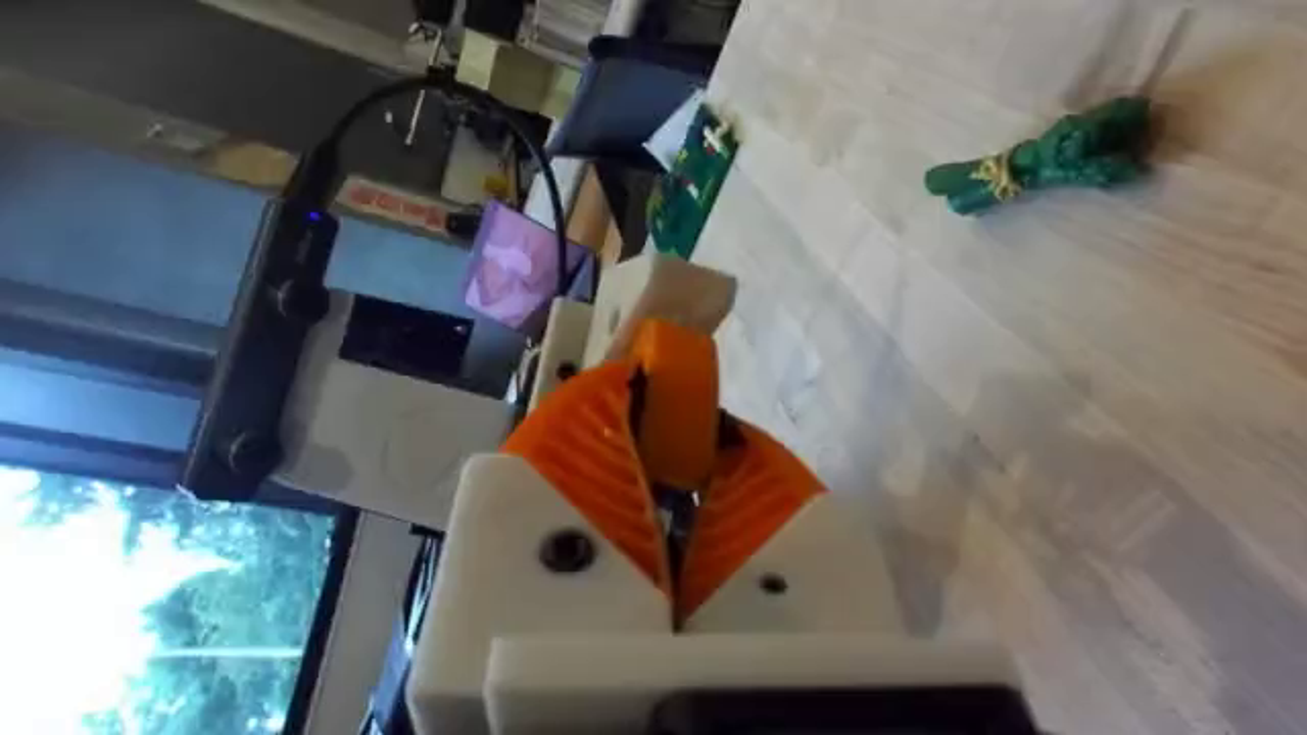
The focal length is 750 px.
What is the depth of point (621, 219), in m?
1.552
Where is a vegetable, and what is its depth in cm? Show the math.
Position in the image: (1042, 152)
Edge pixels: (944, 199), (1148, 131)
Span in the image = sqrt((1148 - 944)^2 + (199 - 131)^2) = 215 px
Real span: about 8.9 cm
Distance from the camera = focal length * real span / span in the image = 750 * 8.9 / 215 = 31.0 cm
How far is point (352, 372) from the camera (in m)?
0.303
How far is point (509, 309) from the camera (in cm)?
177.2
